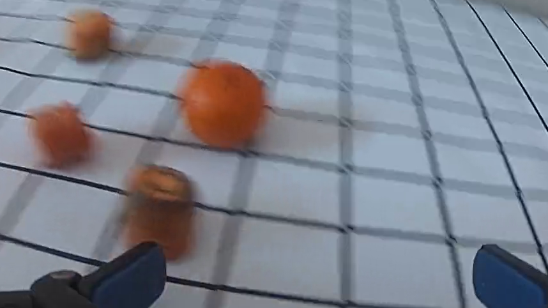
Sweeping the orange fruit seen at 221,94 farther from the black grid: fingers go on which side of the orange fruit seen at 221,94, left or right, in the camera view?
right
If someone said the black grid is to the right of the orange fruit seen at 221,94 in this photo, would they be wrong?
no
